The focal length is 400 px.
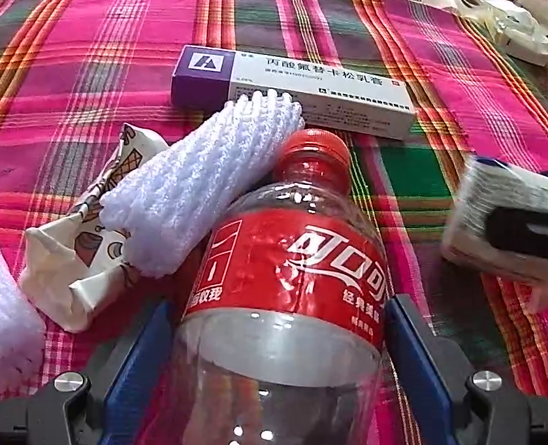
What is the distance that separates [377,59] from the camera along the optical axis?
276 mm

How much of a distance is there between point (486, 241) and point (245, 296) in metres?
0.10

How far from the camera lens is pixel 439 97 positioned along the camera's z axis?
0.851 feet

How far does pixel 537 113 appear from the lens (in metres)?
0.28

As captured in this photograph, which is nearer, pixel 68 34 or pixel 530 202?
pixel 530 202

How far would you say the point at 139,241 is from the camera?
106 mm

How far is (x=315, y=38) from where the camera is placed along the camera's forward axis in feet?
0.92

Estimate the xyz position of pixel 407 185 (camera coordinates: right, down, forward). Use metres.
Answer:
(0.070, -0.019, 0.203)

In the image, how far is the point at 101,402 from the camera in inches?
2.89

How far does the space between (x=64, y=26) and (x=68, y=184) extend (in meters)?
0.16

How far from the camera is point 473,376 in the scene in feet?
0.25

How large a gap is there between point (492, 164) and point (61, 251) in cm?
16.9

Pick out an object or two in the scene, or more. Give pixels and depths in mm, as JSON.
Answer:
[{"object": "plastic bottle", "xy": [279, 320], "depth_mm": 93}]

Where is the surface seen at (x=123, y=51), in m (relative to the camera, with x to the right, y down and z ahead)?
(-0.100, -0.111, 0.236)

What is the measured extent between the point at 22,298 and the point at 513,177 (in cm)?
19.3

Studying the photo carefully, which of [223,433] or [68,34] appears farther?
[68,34]

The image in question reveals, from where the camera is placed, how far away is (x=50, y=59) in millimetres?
221

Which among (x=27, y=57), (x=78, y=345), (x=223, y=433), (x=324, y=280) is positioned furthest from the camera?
(x=27, y=57)
